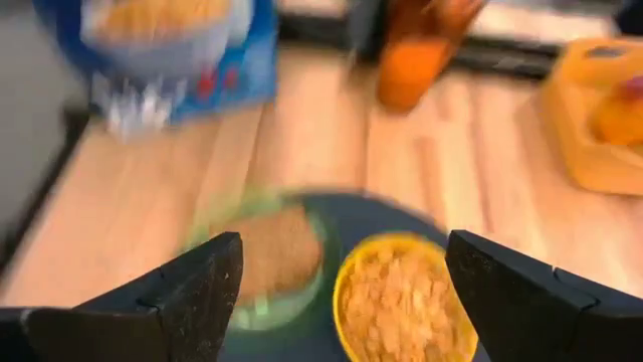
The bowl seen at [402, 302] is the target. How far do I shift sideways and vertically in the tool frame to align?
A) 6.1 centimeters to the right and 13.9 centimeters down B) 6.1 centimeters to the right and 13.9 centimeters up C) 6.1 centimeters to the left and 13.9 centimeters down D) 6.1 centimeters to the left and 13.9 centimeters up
A

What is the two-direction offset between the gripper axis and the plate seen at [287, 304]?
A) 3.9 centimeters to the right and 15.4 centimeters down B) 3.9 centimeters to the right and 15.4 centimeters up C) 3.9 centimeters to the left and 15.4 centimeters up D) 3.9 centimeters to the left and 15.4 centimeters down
D

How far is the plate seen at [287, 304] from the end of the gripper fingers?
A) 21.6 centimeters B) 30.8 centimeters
A

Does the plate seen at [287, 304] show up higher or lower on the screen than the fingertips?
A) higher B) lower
B

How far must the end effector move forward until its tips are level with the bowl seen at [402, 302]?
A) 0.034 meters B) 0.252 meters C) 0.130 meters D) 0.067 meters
C

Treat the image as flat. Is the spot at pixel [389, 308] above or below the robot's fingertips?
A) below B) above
A

